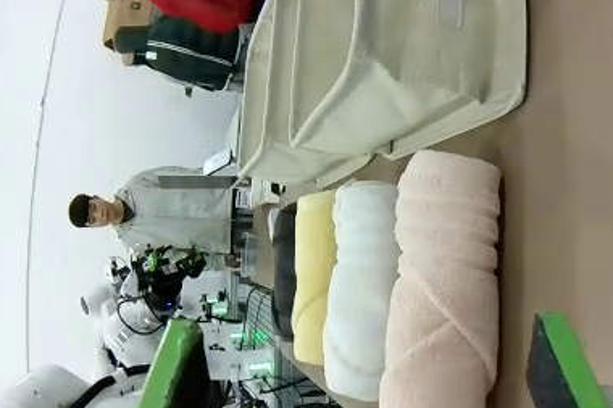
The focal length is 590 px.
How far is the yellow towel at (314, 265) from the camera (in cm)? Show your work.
Real span ≈ 20.9 cm
Opposite edges: (310, 363), (317, 194)
Span in pixels = √((317 − 310)² + (363 − 194)²) = 169 px
Depth = focal length × real span / span in pixels = 590 × 20.9 / 169 = 73.0 cm
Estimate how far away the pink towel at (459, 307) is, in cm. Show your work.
Real span ≈ 7.5 cm
Opposite edges: (393, 302), (497, 311)
Span in pixels = √((497 − 393)² + (311 − 302)²) = 104 px
Depth = focal length × real span / span in pixels = 590 × 7.5 / 104 = 42.5 cm
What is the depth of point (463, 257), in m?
0.400
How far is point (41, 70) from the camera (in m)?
3.661
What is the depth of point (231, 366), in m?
2.054
